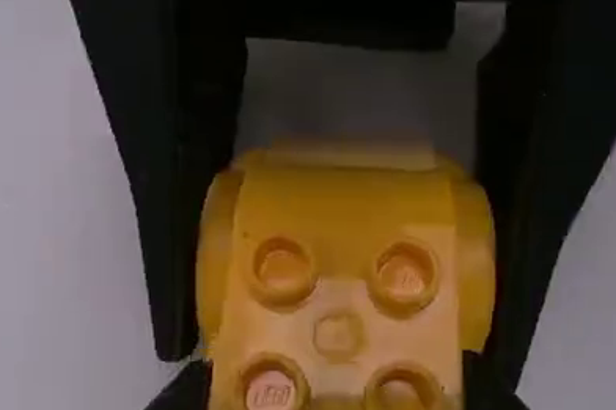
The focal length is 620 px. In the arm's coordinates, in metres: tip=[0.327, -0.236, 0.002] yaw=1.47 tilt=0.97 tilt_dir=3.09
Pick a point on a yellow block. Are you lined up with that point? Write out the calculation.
Yellow block: pixel (344, 261)
Spot straight below the gripper: (332, 388)
Error right in the image: about 0.003 m
Error up in the image: about 0.014 m
Image right, in the arm's axes = (cos(yaw), sin(yaw)) = (cos(1.47), sin(1.47)) = (0.101, 0.995)
Image up, in the arm's axes = (-sin(yaw), cos(yaw)) = (-0.995, 0.101)
Move = error right * image right + error up * image up = 0.003 * (0.101, 0.995) + 0.014 * (-0.995, 0.101) = (-0.014, 0.004) m
Target = tip + move = (0.327, -0.236) + (-0.014, 0.004) = (0.313, -0.232) m
Length of the move = sqrt((-0.014)^2 + 0.004^2) = 0.015 m
Lined up (within 0.02 m)? 0.015 < 0.02, so yes
